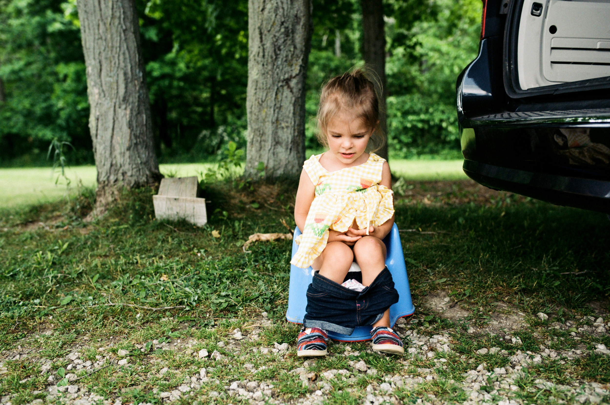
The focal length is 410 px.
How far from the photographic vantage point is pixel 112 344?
6.18 ft

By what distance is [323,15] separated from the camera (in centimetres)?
782

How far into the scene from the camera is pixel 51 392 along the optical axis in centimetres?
154

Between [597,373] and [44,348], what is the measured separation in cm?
229

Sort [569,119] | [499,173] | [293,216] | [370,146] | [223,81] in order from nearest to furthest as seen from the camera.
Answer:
[569,119] → [499,173] → [370,146] → [293,216] → [223,81]

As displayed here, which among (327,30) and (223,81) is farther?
(223,81)

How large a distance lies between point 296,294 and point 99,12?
3.02m

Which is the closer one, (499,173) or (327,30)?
(499,173)

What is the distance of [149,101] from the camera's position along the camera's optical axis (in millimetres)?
3639

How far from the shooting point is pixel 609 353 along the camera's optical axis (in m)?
1.68

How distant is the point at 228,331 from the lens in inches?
77.6

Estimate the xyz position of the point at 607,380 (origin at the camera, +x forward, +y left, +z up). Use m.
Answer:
(1.50, -1.11, -0.65)

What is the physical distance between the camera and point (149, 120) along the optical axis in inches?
145

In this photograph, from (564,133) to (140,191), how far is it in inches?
124

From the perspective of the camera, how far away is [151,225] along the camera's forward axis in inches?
130

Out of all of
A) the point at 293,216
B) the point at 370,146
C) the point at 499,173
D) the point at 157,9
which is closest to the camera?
the point at 499,173

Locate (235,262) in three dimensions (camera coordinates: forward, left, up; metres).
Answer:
(2.69, 0.46, -0.40)

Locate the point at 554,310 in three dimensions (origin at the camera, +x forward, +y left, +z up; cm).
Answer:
(208, -127, -55)

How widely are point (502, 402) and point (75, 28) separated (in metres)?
17.3

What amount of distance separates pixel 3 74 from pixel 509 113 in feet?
61.1

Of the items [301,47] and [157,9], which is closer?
[301,47]

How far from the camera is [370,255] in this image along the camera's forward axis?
1889 millimetres

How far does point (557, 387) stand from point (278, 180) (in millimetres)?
2763
